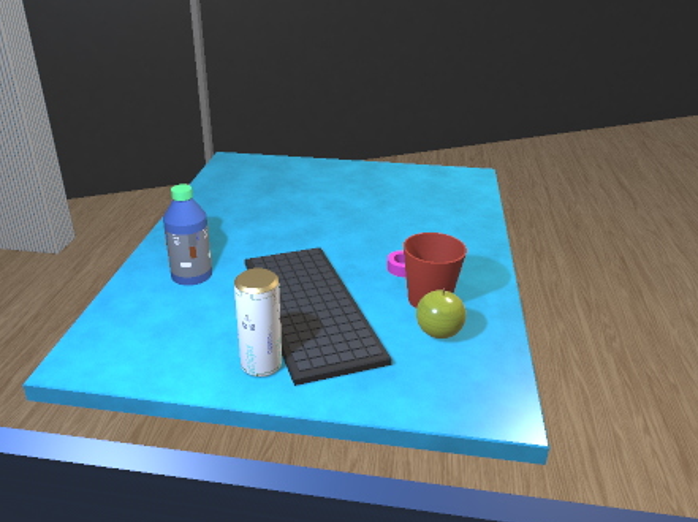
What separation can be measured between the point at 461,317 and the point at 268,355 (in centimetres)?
26.1

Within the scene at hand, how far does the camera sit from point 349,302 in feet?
2.98

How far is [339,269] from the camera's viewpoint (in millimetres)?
1017

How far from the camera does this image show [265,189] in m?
1.28

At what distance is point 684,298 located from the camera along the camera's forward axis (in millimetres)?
2624

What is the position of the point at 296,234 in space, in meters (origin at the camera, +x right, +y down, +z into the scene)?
(-0.094, -0.046, 1.114)

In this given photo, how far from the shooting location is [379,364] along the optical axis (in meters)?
0.81

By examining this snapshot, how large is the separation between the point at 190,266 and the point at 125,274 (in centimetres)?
12.2

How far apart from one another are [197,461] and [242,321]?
36.5 centimetres

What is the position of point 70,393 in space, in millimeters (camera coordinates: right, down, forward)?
(-345, 164, 765)

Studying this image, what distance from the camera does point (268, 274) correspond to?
2.463 feet

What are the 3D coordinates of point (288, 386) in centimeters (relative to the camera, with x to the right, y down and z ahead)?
(-7.5, 15.6, 77.9)

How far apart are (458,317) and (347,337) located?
0.488 ft

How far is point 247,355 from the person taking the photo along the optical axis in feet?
2.54

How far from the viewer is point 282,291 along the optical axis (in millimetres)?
928

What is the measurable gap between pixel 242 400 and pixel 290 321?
147 mm

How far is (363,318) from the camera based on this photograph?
0.88 meters
